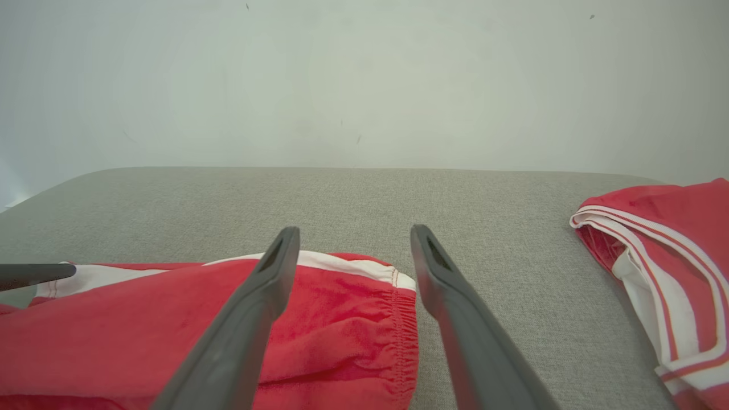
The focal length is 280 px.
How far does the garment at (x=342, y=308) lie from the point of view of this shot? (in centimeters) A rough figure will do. Roughly 17 cm
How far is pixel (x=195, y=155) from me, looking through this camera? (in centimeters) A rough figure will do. Roughly 67 cm
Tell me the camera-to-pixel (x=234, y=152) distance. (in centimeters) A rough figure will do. Roughly 65 cm
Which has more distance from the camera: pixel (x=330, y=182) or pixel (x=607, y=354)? Pixel (x=330, y=182)
